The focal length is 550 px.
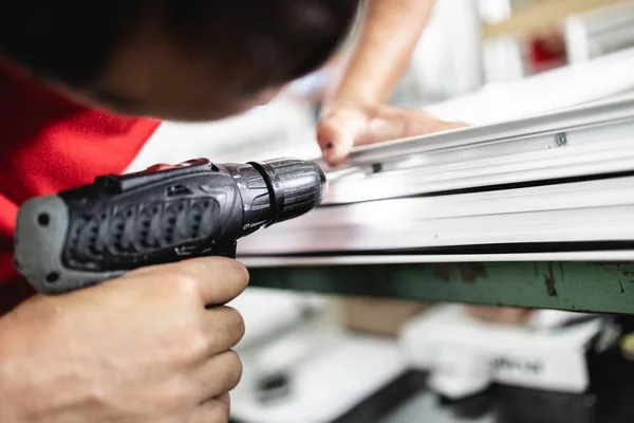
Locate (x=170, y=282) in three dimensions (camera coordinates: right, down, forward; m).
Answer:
(-0.11, 0.05, 0.40)

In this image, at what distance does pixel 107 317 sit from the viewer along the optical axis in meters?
0.38

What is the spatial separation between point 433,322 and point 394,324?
251 millimetres

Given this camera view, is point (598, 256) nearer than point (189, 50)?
No

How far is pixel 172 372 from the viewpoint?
0.40 meters

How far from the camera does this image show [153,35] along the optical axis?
26 centimetres

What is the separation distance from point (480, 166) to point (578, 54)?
0.95 meters

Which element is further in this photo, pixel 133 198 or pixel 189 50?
pixel 133 198

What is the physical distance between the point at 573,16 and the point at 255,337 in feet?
3.87

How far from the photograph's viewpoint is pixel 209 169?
44 cm

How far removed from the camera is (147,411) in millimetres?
392

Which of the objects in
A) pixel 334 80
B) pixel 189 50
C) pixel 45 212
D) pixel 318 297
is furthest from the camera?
pixel 334 80

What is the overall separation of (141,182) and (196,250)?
67 millimetres

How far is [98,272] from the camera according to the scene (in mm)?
396

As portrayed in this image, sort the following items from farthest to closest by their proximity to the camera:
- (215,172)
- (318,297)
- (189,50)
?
(318,297), (215,172), (189,50)

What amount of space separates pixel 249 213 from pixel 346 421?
2.61ft

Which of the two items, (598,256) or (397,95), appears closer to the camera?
(598,256)

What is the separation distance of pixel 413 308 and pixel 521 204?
3.17 feet

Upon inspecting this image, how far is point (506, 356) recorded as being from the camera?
1027 mm

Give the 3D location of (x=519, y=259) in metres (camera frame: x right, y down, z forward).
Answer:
(0.17, 0.04, 0.47)

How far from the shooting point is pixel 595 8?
4.31 feet

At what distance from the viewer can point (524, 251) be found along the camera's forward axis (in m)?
0.47

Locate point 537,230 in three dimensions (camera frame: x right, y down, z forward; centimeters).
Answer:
(18, 2, 46)
